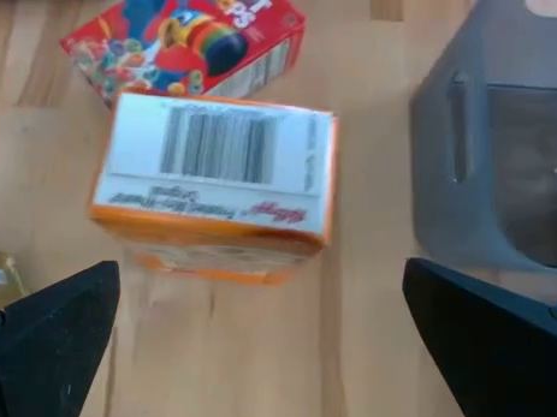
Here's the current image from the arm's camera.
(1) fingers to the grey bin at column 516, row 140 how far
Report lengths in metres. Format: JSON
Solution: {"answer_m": 0.230}
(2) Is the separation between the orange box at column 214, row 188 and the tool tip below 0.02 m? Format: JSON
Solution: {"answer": false}
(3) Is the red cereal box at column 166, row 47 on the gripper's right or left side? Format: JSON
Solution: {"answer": "left"}
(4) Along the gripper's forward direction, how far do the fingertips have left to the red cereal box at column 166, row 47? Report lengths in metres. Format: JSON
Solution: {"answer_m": 0.133}
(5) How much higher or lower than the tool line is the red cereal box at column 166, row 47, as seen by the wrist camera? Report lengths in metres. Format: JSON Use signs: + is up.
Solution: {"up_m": 0.066}
